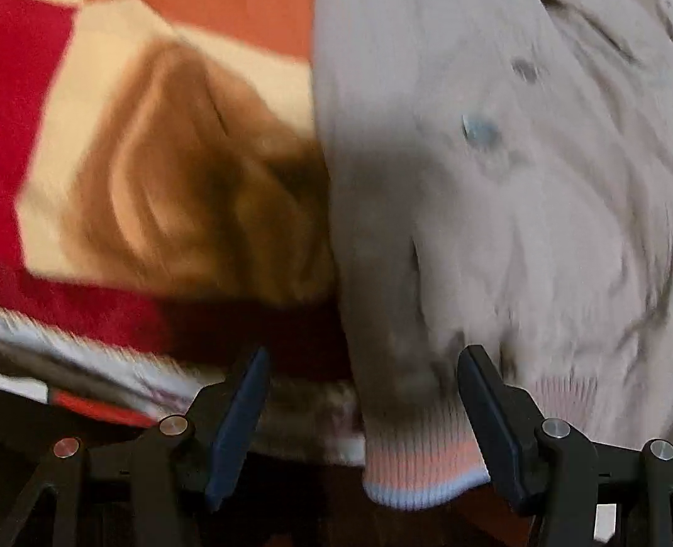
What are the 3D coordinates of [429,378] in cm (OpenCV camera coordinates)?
(3.1, 3.6, 12.6)

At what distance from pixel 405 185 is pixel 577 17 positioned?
9.14 inches

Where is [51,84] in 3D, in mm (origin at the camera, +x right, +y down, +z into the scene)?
(-123, -78, 117)

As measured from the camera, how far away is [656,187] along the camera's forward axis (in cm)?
13.9

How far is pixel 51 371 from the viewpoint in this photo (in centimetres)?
15.5

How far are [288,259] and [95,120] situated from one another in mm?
96

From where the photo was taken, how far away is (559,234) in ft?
0.45

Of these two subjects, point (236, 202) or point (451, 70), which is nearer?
point (236, 202)

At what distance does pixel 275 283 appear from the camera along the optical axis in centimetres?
12.1

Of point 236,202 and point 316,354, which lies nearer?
point 236,202

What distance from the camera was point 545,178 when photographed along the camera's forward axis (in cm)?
14.0

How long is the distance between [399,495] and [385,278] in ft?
0.29

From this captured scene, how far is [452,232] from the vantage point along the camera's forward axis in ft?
0.42

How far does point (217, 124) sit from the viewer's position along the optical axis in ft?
0.42

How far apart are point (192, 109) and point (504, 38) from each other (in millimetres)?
172

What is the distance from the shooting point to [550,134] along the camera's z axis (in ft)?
0.49

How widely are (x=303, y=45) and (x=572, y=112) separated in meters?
0.14

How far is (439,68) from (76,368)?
0.21 metres

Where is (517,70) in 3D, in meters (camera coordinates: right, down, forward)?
(0.094, -0.107, 0.168)

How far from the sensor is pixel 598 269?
138 millimetres
